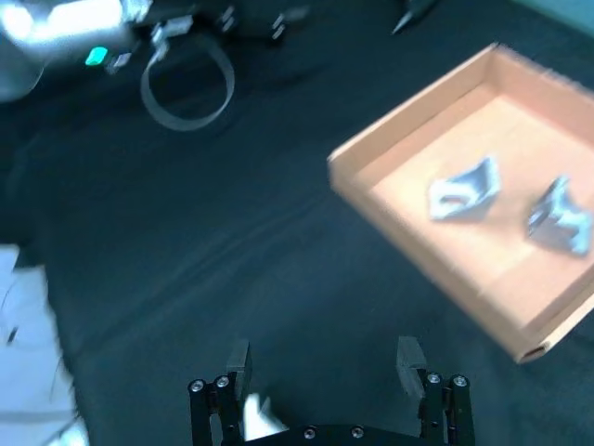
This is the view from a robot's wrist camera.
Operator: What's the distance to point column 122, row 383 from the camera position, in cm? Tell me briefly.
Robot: Point column 122, row 383 sits 27 centimeters from the camera.
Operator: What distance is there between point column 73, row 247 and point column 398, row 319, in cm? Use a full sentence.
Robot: The direct distance between point column 73, row 247 and point column 398, row 319 works out to 29 centimeters.
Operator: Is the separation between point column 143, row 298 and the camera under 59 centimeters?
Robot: yes
